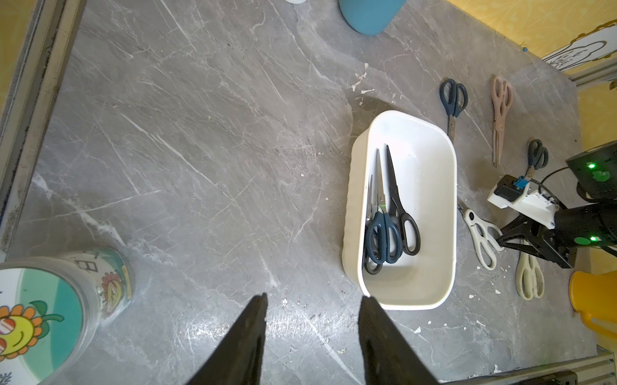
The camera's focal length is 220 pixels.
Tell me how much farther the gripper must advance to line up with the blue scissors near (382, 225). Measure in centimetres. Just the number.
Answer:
20.3
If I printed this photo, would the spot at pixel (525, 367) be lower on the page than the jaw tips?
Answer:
yes
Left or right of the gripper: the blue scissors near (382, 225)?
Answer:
right
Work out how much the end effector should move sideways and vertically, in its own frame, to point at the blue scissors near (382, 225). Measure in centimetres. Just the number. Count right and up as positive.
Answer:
[10.9, -10.8]
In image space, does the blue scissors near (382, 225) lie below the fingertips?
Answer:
no
